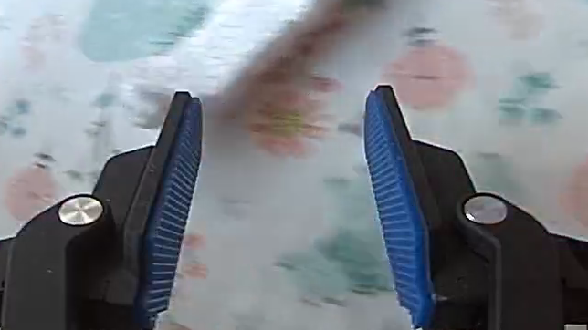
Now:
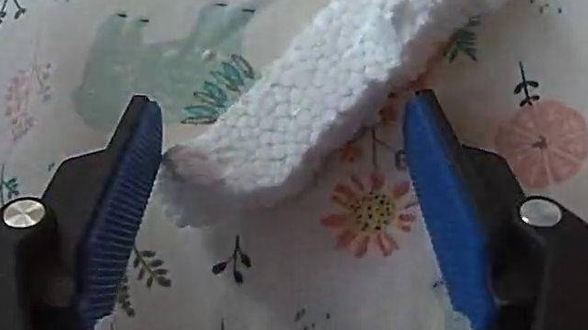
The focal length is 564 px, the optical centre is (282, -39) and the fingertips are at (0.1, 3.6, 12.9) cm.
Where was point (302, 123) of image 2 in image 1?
[234, 51]
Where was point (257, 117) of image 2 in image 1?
[204, 47]
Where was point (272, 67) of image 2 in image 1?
[219, 12]
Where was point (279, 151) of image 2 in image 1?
[215, 71]
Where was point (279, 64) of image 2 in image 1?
[224, 9]
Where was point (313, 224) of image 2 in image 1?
[242, 131]
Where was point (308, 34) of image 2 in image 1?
out of view
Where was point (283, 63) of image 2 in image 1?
[227, 9]
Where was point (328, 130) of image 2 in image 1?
[251, 56]
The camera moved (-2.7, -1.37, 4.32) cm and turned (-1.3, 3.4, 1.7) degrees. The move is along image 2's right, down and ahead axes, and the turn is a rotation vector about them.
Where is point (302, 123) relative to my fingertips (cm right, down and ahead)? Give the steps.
Same point in image 1: (234, 51)
Lens distortion: small
Without the rotation = (234, 51) rotated by (1.3, -3.4, -1.7) degrees = (203, 40)
Disparity in x = 203 - 302 = -99 px
Pixels from centre = 203 - 282 = -79 px
Depth = (focal length · move right - pixels from centre · move ahead) / disparity = (564 · (-2.7) - (-79) · 4.32) / (-99) = (-1522.8 - (-341.28)) / (-99) = -1181.52 / (-99) = 11.9 cm
Right of the camera = (x - centre x) · depth / focal length = (302 - 282) · 11.9 / 564 = 0.4 cm
Down from the camera = (y - centre y) · depth / focal length = (123 - (-39)) · 11.9 / 564 = 3.4 cm
From the fingertips = (right, down, depth) - fingertips = (0.4, 3.4, 11.9) - (0.1, 3.6, 12.9) = (0.3, -0.2, -1.0) cm
Between the fingers? yes
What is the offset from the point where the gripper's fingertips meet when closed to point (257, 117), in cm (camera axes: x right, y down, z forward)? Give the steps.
Same point in image 1: (204, 47)
Lens distortion: small
Without the rotation = (204, 47) rotated by (1.3, -3.4, -1.7) degrees = (172, 38)
Disparity in x = 172 - 257 = -85 px
Pixels from centre = 172 - 282 = -110 px
Depth = (focal length · move right - pixels from centre · move ahead) / disparity = (564 · (-2.7) - (-110) · 4.32) / (-85) = (-1522.8 - (-475.2)) / (-85) = -1047.6 / (-85) = 12.3 cm
Right of the camera = (x - centre x) · depth / focal length = (257 - 282) · 12.3 / 564 = -0.5 cm
Down from the camera = (y - centre y) · depth / focal length = (117 - (-39)) · 12.3 / 564 = 3.4 cm
From the fingertips = (right, down, depth) - fingertips = (-0.5, 3.4, 12.3) - (0.1, 3.6, 12.9) = (-0.6, -0.2, -0.6) cm
Between the fingers? yes
